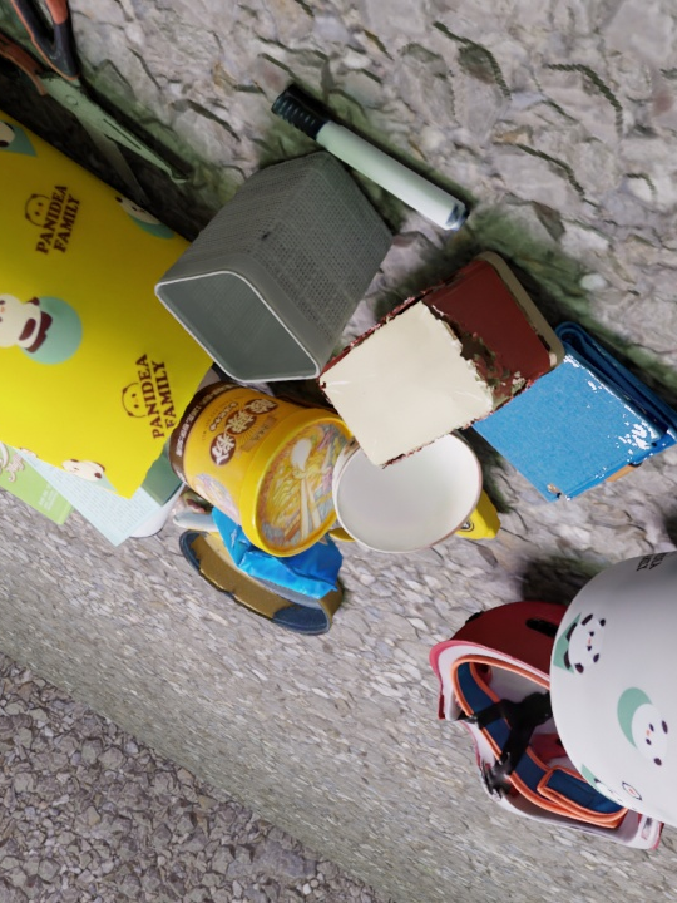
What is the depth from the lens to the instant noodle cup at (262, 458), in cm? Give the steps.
Edges: (168, 446), (333, 494)
Real size across the line of sight ≈ 13.6 cm
Apparent size = √((333 − 168)² + (494 − 446)²) = 172 px
Focal length ≈ 1150 px
Depth = focal length × real size / apparent size = 1150 × 13.6 / 172 = 90.9 cm
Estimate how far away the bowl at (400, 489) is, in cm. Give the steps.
Edges: (332, 491), (482, 491)
Real size across the line of sight ≈ 11.5 cm
Apparent size = 482 − 332 = 150 px
Depth = focal length × real size / apparent size = 1150 × 11.5 / 150 = 88.2 cm
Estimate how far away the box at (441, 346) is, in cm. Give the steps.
Edges: (347, 426), (534, 302)
Real size across the line of sight ≈ 14.4 cm
Apparent size = √((534 − 347)² + (426 − 302)²) = 224 px
Depth = focal length × real size / apparent size = 1150 × 14.4 / 224 = 73.9 cm
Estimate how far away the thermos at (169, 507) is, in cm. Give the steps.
Edges: (220, 376), (146, 537)
Real size across the line of sight ≈ 16.0 cm
Apparent size = √((220 − 146)² + (537 − 376)²) = 177 px
Depth = focal length × real size / apparent size = 1150 × 16.0 / 177 = 104.0 cm
